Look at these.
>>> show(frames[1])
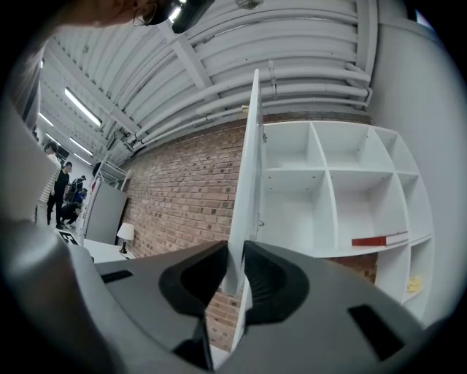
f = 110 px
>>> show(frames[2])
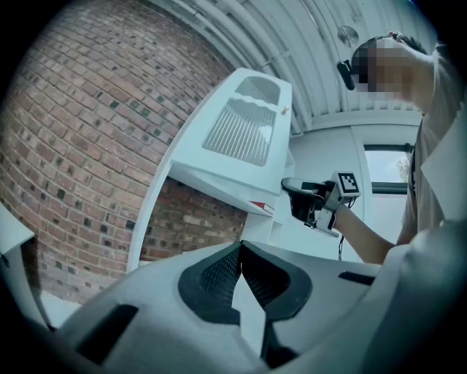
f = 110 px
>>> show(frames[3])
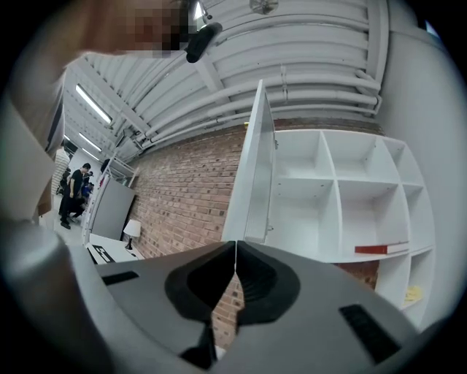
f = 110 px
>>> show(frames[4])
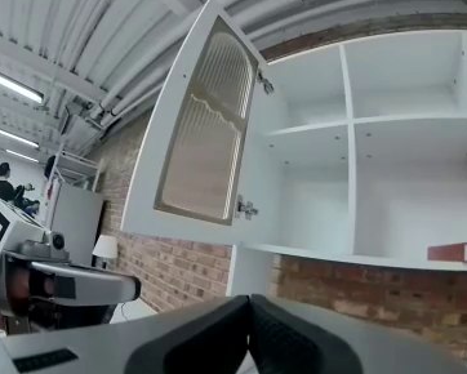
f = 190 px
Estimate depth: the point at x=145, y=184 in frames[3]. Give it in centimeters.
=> 158.3
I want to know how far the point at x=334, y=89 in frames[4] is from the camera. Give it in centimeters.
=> 66.5
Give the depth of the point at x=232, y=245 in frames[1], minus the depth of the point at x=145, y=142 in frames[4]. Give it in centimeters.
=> -21.5
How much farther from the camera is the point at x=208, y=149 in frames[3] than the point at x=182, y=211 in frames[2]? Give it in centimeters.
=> 69.5
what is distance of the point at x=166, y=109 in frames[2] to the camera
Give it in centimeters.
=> 47.5
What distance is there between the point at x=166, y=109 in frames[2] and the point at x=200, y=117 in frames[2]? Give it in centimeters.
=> 38.7
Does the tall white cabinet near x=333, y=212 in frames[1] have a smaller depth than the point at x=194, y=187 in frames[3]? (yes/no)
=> Yes
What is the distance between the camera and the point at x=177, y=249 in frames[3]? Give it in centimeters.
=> 83.0
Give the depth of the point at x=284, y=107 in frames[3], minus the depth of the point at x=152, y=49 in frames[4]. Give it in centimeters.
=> -35.5
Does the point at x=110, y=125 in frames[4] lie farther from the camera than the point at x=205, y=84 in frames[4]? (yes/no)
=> Yes
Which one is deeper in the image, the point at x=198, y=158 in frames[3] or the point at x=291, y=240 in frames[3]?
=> point at x=198, y=158 in frames[3]
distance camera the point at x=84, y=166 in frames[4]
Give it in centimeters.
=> 240.9
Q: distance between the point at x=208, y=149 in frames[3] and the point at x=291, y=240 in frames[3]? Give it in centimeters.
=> 123.3
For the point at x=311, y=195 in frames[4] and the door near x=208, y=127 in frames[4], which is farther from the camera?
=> point at x=311, y=195 in frames[4]
